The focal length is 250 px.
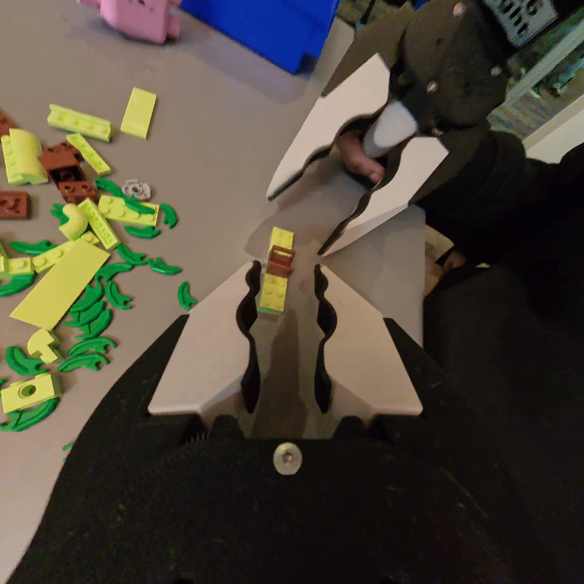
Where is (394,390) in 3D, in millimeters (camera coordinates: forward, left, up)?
(68, -28, -27)

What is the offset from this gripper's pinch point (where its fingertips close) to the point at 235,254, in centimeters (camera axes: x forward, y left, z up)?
(2.2, 4.0, 1.2)

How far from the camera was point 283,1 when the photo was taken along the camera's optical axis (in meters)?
0.231

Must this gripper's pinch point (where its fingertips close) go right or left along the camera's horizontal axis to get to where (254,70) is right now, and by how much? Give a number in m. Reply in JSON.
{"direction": "left", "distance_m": 0.040}

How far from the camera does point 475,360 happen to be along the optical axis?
18.1cm

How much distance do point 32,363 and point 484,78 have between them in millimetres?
289

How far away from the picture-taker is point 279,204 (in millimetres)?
207

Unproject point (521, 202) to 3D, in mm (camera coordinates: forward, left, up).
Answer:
(264, -247, 96)

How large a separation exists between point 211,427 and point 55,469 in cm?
9.9

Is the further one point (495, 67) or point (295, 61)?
point (295, 61)

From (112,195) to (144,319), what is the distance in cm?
8.6

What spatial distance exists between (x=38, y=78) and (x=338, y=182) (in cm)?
23.8

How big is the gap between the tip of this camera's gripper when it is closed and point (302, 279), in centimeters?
3.6

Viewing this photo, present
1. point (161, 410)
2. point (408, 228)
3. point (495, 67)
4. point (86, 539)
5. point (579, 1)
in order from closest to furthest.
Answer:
1. point (86, 539)
2. point (161, 410)
3. point (579, 1)
4. point (495, 67)
5. point (408, 228)

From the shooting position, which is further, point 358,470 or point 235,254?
point 235,254

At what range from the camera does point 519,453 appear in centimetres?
14.6

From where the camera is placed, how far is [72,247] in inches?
5.22

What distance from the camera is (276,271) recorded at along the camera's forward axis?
0.165 metres

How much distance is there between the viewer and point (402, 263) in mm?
234

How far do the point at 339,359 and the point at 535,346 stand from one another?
7.21 inches

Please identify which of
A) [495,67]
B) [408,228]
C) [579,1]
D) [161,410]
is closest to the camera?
[161,410]

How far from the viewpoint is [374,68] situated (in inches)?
5.65

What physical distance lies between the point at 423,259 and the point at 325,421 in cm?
18.6

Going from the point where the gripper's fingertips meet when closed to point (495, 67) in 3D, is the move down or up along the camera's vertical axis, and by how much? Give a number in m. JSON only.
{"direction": "up", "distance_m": 0.121}

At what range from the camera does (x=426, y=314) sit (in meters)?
0.212

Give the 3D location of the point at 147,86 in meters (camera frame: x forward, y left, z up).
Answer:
(0.202, 0.119, 0.169)

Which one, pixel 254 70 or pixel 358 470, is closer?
pixel 358 470
